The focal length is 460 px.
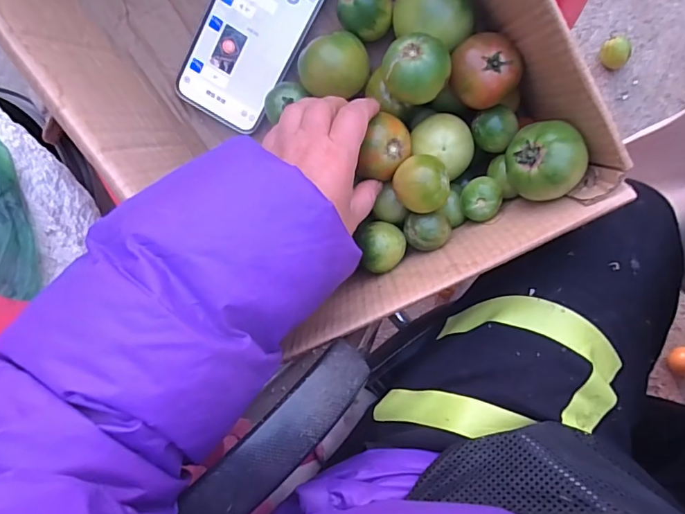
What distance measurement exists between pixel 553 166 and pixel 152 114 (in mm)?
327

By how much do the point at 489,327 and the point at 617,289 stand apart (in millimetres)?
107

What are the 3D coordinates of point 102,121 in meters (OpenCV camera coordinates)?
(-0.166, -0.094, 0.335)

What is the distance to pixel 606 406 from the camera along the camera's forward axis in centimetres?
34.4

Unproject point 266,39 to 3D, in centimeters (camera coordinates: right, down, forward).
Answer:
(-6.5, -18.8, 40.6)

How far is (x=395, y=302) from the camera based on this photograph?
1.095 ft

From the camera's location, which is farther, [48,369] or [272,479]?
[272,479]

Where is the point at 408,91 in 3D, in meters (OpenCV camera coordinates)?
(0.050, -0.123, 0.343)

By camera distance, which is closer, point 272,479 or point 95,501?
point 95,501

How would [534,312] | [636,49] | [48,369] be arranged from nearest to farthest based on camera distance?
[48,369] < [534,312] < [636,49]

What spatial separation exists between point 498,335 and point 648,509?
5.62 inches

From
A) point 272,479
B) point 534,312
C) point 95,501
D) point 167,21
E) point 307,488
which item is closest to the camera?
point 95,501

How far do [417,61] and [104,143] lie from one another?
22.3 centimetres

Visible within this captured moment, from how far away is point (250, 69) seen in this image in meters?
0.416

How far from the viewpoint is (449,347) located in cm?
39.3

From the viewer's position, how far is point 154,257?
259 mm

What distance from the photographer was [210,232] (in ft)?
0.841

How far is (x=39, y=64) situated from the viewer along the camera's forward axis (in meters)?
0.314

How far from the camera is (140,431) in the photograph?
0.808ft

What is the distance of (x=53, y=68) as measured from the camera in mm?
321

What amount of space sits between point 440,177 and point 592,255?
0.485ft

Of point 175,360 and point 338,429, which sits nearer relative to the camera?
point 175,360

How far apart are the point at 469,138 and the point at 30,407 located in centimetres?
33.1
